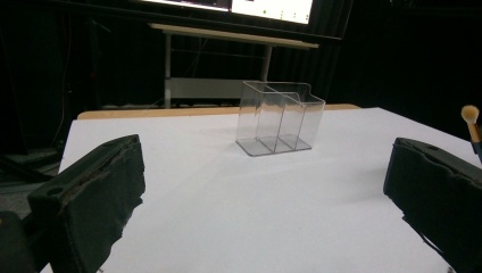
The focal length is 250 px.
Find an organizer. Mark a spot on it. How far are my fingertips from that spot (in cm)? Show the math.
Where the fingertips would meet: pixel (262, 153), depth ≈ 11.4 cm
Organizer: pixel (279, 120), depth ≈ 37.0 cm
Forward = object depth - fingertip depth = 37.0 - 11.4 = 25.6 cm
Right of the fingertips ≈ 4.7 cm
Down from the fingertips ≈ -3.3 cm
Total distance = sqrt(forward^2 + right^2 + down^2) = sqrt(25.6^2 + 4.7^2 + (-3.3)^2) = 26.2 cm
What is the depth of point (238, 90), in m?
1.959
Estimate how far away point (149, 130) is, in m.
0.415
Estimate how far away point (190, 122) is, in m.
0.470
